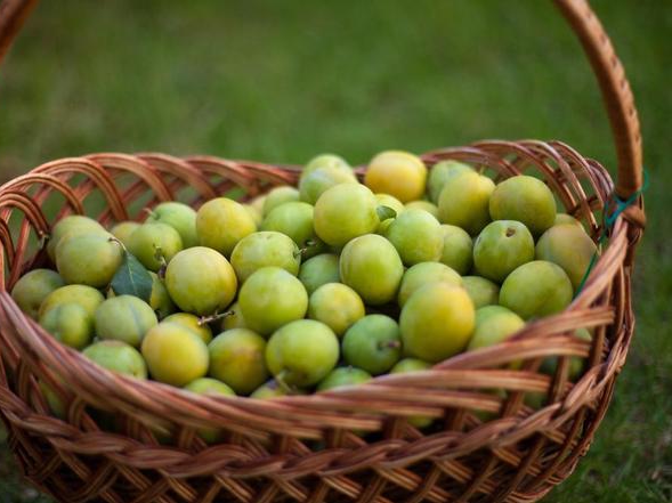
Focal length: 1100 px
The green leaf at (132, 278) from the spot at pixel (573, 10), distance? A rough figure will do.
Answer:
The spot at pixel (573, 10) lies at a distance from the green leaf at (132, 278) of about 259 mm.
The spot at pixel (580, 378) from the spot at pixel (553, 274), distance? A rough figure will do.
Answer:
The spot at pixel (553, 274) lies at a distance from the spot at pixel (580, 378) of about 55 mm.
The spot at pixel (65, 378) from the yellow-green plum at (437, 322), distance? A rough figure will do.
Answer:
The yellow-green plum at (437, 322) lies at a distance from the spot at pixel (65, 378) of about 172 mm.
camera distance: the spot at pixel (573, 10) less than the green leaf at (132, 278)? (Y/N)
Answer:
Y
